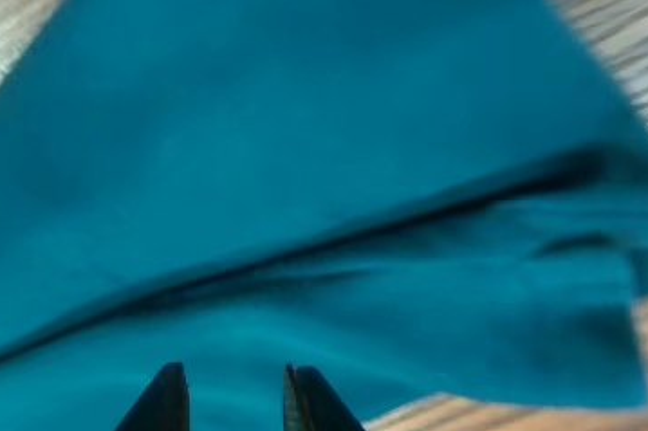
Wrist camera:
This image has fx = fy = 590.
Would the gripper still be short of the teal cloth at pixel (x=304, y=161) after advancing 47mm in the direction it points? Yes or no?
Yes.
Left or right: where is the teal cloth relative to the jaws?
Right.
